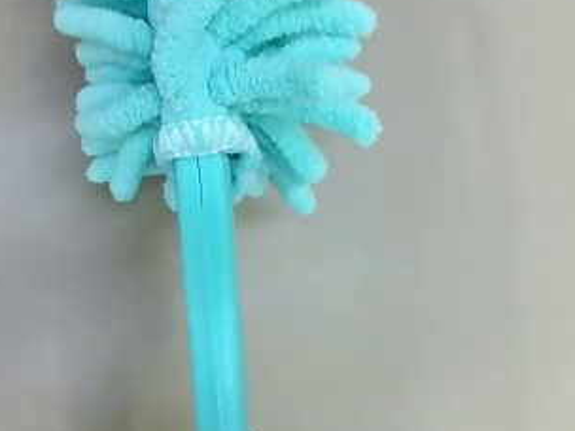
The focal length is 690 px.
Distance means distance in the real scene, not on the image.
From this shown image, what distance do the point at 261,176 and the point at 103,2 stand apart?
48 millimetres

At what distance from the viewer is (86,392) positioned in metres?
0.199

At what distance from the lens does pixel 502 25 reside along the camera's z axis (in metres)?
0.252

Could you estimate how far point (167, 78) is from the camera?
0.403 feet

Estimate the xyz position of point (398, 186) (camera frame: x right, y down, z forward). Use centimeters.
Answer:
(3.8, -1.0, 23.3)

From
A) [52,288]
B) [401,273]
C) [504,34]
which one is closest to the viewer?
[52,288]

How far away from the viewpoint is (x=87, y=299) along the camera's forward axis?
20.2 centimetres

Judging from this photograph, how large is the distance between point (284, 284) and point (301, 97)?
9.8cm

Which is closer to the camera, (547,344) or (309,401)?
(309,401)

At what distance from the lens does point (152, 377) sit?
0.205 m

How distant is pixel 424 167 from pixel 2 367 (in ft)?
0.506

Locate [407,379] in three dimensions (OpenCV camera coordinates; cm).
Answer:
(4.2, 5.5, 22.9)

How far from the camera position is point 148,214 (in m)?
0.209

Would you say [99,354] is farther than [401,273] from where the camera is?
No

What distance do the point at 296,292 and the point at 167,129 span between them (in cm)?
10.6

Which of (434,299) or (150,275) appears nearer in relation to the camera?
(150,275)

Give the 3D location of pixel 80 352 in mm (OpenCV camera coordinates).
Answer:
(-63, 42, 200)

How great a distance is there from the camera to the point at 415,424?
228 mm

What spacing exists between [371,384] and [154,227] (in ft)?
0.291

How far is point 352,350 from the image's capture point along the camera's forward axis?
8.81 inches

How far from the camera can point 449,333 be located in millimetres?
234

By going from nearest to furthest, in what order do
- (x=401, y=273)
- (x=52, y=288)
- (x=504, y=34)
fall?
(x=52, y=288)
(x=401, y=273)
(x=504, y=34)

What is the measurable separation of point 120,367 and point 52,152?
70mm
